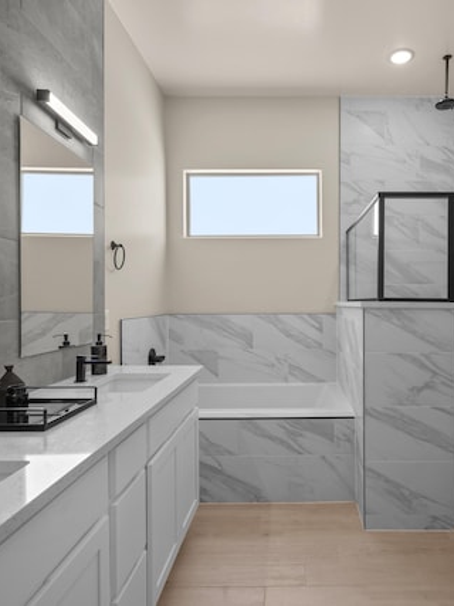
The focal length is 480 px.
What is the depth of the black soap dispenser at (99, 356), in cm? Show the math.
Opposite edges: (98, 333), (100, 375)
Actual size ≈ 21.6 cm
Size in the image = √((100 - 98)² + (375 - 333)²) = 42 px
Depth = focal length × actual size / size in the image = 480 × 21.6 / 42 = 246.9 cm
